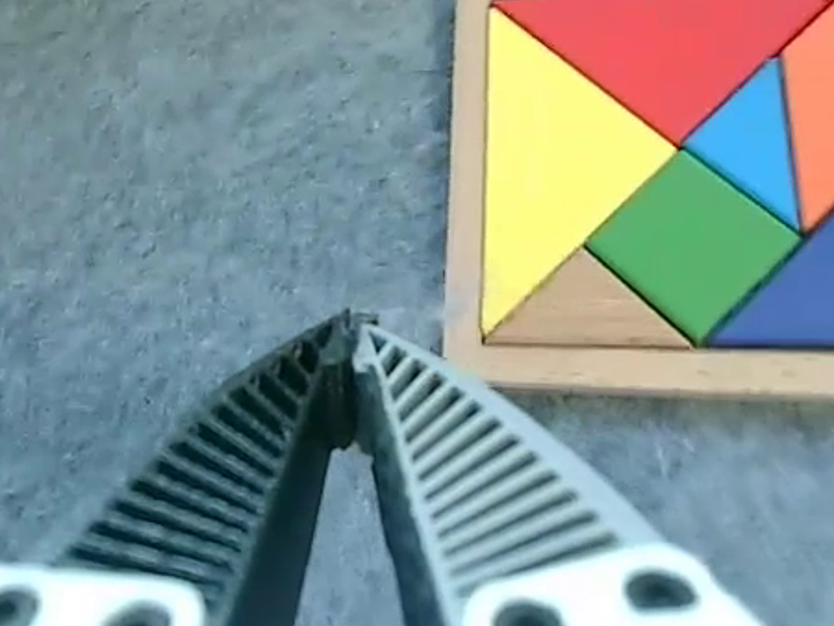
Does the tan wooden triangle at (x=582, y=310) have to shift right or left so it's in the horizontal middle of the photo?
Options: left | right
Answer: left
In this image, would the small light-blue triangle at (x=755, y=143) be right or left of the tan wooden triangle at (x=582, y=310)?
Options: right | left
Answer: right
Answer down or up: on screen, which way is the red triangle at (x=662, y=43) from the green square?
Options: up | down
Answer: up
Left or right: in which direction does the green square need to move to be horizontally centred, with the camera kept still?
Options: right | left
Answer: left
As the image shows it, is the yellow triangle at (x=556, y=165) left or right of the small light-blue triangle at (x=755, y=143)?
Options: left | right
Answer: left
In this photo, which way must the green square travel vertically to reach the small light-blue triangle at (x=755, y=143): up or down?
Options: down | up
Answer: up
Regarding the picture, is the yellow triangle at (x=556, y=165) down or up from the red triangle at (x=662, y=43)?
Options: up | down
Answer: down
